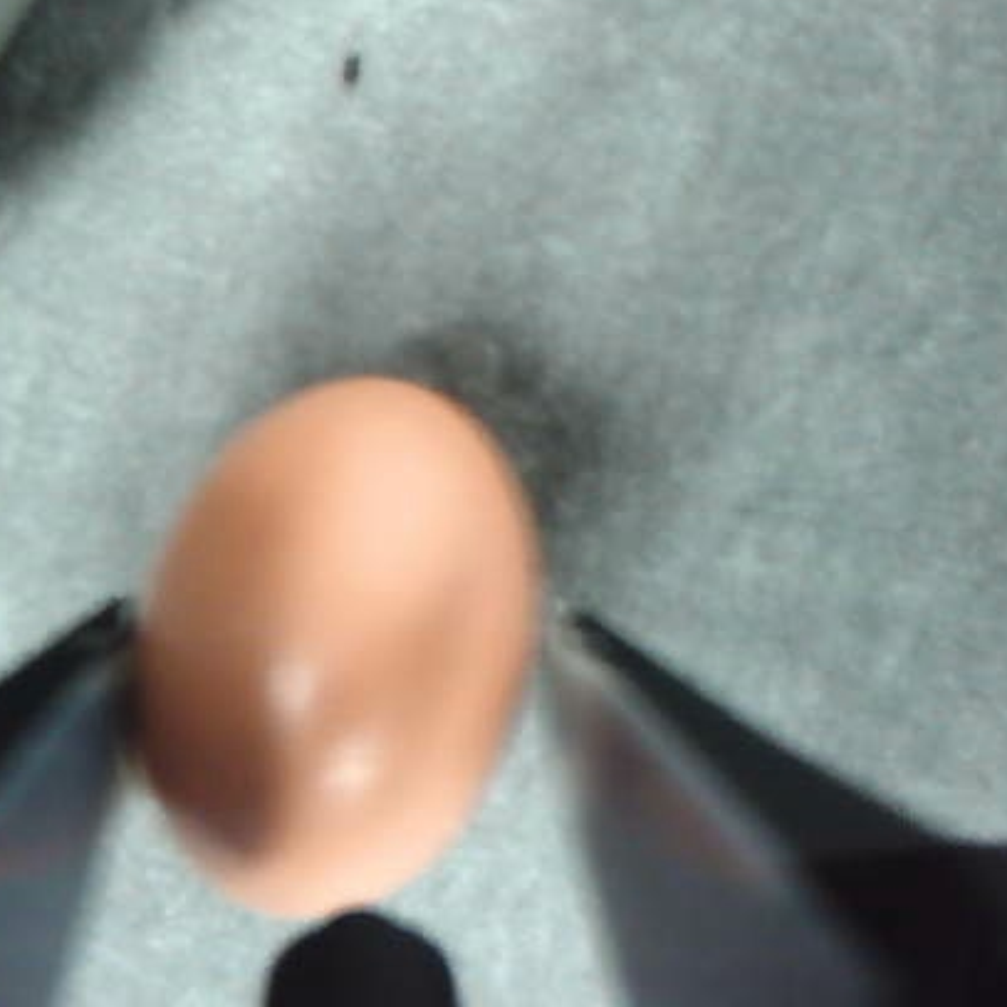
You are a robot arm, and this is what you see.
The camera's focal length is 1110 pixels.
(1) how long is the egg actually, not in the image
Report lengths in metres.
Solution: 0.056
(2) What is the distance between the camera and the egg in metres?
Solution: 0.105
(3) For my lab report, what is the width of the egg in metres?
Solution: 0.040
